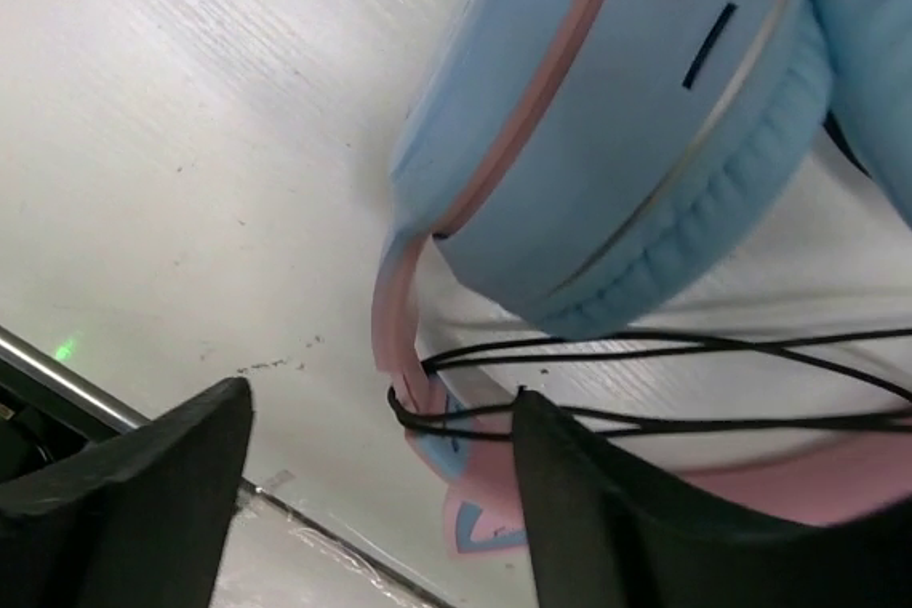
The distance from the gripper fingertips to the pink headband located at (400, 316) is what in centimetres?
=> 2.5 centimeters.
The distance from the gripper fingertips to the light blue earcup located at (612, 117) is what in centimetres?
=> 8.3 centimeters.
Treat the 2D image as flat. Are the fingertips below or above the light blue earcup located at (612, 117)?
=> Below.
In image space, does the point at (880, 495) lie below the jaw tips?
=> Yes.
